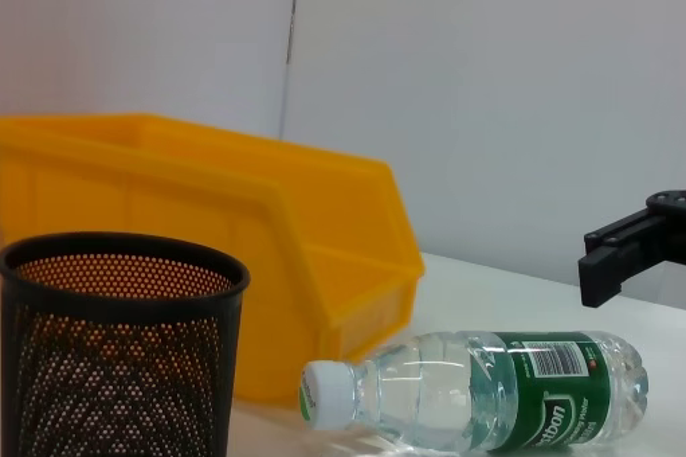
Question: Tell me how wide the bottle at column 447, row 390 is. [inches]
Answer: 2.3

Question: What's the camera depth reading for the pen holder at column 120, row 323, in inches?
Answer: 9.9

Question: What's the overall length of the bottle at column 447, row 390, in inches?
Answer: 7.0

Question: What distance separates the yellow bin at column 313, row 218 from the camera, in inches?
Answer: 20.7

